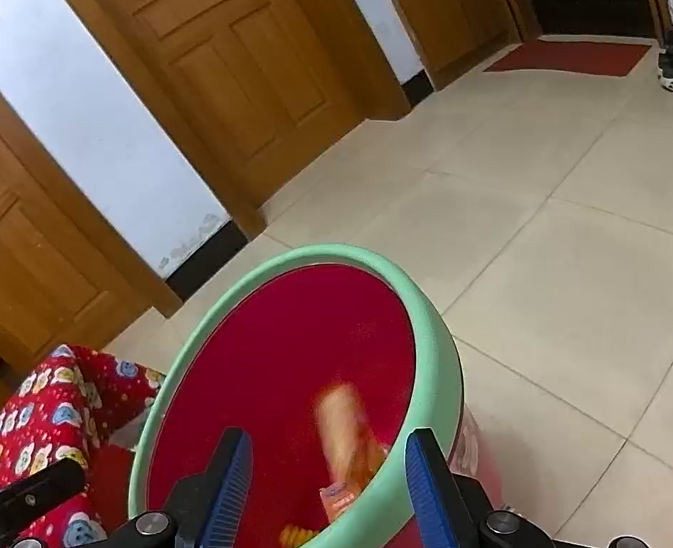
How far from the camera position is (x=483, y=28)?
2.009 metres

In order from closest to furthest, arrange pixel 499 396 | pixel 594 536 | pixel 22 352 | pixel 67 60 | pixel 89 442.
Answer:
pixel 89 442, pixel 594 536, pixel 499 396, pixel 67 60, pixel 22 352

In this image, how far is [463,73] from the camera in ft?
6.712

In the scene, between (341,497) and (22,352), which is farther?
(22,352)

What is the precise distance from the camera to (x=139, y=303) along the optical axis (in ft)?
5.669

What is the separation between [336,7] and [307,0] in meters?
0.168

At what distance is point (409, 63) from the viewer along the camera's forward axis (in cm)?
188.9

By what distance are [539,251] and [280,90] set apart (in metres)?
1.381

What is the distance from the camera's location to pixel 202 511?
0.077 metres

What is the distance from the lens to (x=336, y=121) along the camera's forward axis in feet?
6.717

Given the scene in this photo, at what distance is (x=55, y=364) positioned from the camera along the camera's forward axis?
43.2cm

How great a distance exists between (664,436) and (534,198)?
0.737 meters

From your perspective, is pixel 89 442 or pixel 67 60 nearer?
pixel 89 442

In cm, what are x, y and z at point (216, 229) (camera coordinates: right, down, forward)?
(-46.2, -17.6, 164.7)

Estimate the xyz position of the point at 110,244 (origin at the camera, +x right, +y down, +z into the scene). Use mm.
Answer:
(-810, -125, 1430)

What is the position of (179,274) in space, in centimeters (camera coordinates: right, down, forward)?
(-59.8, -0.6, 160.8)

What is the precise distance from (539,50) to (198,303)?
2046mm

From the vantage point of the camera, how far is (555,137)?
1.265m

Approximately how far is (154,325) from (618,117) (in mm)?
1878

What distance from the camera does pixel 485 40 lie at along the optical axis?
2.045 m

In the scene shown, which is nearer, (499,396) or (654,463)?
(654,463)

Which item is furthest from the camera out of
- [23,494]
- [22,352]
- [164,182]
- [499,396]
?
[22,352]

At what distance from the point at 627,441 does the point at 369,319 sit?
537 mm
